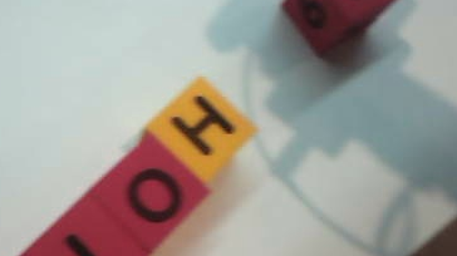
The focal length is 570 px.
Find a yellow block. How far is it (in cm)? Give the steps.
Position in the image: (198, 127)
Opposite edges: (172, 100), (231, 155)
Size in pixels = √((231 - 172)² + (155 - 100)²) = 81 px
Physical size ≈ 4.8 cm
Depth = focal length · physical size / size in pixels = 570 · 4.8 / 81 = 33.8 cm
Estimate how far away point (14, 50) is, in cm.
39.3
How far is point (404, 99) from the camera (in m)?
0.43
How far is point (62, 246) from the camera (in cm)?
30.3
